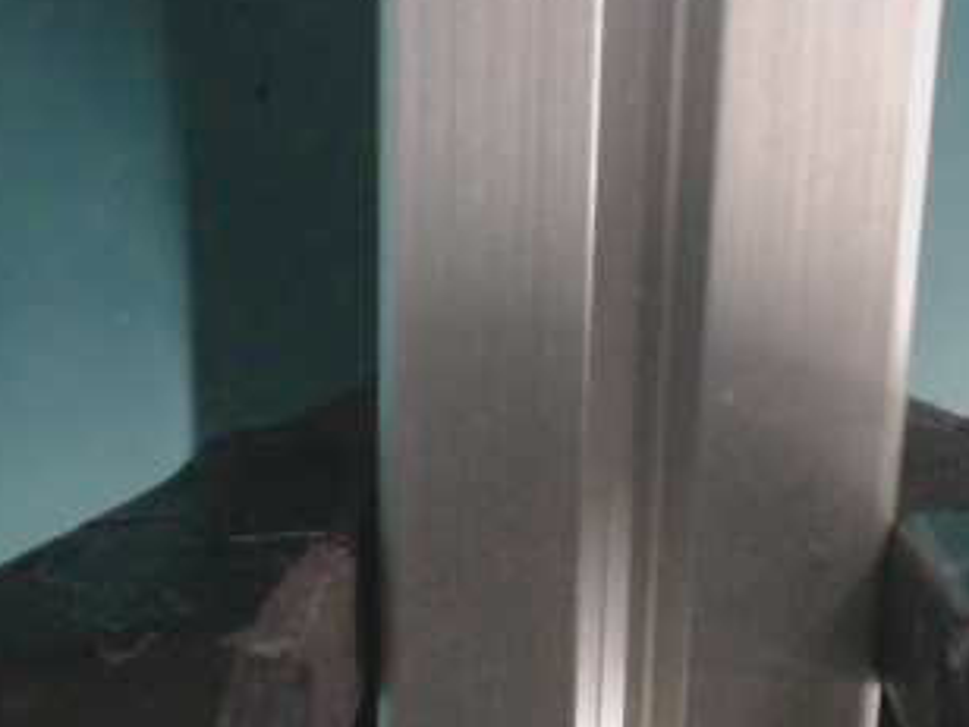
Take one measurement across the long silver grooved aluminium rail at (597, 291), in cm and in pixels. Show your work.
Actual size ~ 2.8 cm
Opposite edges: (385, 291), (910, 291)
Apparent size = 910 - 385 = 525 px
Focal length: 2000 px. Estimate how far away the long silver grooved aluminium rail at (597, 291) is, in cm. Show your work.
Depth = focal length * actual size / apparent size = 2000 * 2.8 / 525 = 10.7 cm
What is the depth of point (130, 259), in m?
0.150
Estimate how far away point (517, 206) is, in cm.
10.6
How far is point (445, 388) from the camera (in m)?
0.108
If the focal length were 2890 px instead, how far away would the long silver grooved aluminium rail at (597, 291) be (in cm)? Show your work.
Depth = focal length * actual size / apparent size = 2890 * 2.8 / 525 = 15.4 cm
